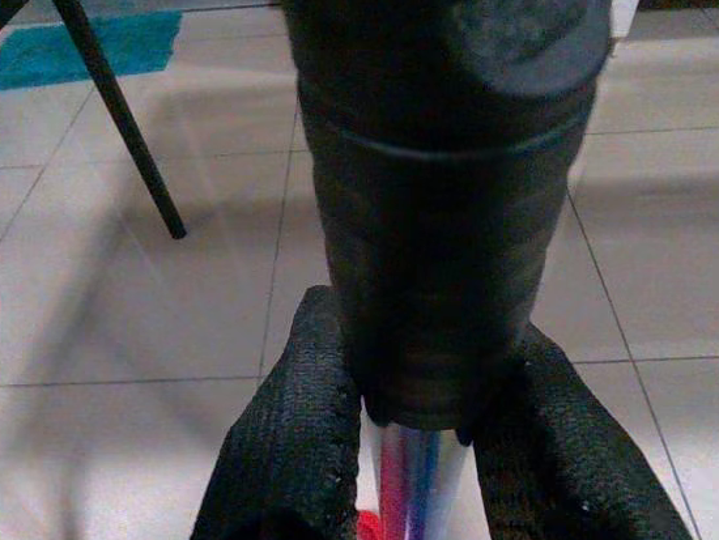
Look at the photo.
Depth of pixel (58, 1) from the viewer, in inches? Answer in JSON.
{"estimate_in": 26.7}
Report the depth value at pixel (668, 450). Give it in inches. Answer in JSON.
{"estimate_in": 26.0}
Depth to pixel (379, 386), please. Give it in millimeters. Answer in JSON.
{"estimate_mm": 71}
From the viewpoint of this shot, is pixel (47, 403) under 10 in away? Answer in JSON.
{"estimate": false}
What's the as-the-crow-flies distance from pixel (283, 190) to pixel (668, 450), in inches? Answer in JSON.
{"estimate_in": 30.2}
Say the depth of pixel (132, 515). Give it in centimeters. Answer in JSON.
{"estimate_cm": 69.1}
